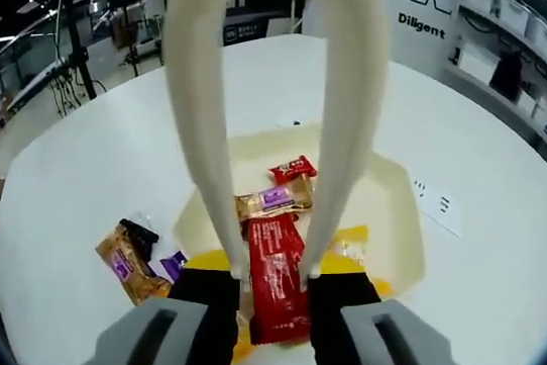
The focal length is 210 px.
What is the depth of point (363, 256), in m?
0.148
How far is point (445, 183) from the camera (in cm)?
21.5
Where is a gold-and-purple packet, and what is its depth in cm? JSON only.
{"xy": [293, 195], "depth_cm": 18.3}
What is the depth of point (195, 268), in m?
0.079
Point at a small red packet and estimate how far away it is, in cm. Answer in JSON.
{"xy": [286, 172], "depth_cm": 20.7}
